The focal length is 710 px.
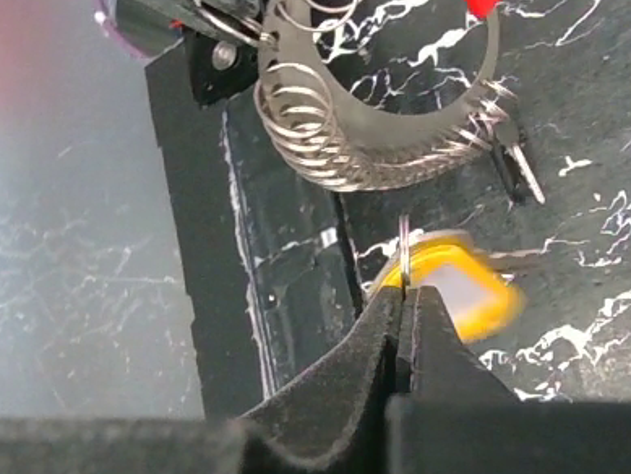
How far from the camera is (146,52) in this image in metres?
0.523

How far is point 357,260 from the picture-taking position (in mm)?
393

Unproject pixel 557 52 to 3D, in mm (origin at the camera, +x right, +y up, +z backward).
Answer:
(119, 91, -332)

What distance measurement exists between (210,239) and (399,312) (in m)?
0.348

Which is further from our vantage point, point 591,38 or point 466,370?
point 591,38

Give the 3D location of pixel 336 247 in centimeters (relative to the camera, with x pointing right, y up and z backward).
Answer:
(1.3, -0.6, -40.3)

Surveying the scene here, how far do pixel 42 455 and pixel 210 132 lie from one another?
448mm

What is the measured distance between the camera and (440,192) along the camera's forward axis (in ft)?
1.195

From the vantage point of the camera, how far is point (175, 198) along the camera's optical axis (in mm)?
486

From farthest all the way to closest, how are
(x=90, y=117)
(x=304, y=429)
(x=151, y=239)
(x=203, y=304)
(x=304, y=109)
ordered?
1. (x=90, y=117)
2. (x=151, y=239)
3. (x=203, y=304)
4. (x=304, y=109)
5. (x=304, y=429)

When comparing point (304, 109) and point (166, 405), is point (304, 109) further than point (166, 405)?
No

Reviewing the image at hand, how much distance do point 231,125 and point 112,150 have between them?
11.3 centimetres

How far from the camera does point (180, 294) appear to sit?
0.472m

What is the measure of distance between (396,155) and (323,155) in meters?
0.034

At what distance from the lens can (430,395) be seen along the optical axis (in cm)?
8.4

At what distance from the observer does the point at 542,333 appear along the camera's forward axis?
322 mm

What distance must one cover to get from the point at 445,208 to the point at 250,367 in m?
0.154

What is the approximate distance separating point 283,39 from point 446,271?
85 millimetres

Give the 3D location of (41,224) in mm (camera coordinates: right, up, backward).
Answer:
(-203, 10, -575)

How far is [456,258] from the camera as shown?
146mm

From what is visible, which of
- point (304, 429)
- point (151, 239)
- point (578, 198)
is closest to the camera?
point (304, 429)

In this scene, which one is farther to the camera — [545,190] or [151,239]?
[151,239]

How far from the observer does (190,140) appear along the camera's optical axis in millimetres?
484
